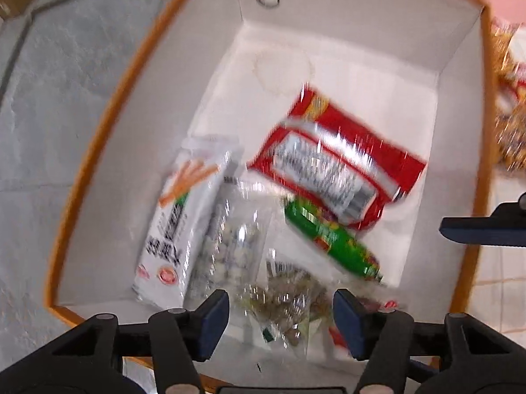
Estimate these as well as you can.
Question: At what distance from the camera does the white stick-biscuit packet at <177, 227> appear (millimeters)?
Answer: 240 mm.

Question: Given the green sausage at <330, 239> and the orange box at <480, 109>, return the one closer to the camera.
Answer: The orange box.

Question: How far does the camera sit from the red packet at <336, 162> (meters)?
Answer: 0.242 m.

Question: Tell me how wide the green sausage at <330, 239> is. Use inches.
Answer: 0.9 in.

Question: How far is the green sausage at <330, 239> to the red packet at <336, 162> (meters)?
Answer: 0.058 m.

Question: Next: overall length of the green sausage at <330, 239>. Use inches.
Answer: 3.7 in.

